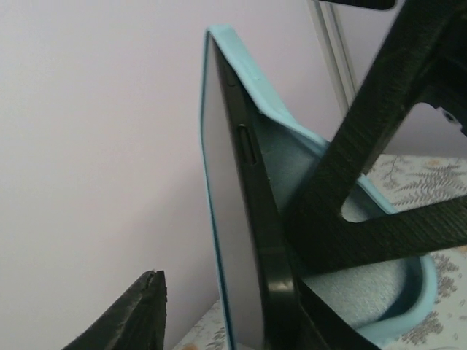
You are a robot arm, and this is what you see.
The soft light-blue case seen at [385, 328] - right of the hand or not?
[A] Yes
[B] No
[A]

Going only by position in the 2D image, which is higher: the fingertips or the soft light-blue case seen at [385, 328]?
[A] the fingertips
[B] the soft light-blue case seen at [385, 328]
[A]

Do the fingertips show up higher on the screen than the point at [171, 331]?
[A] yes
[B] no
[A]

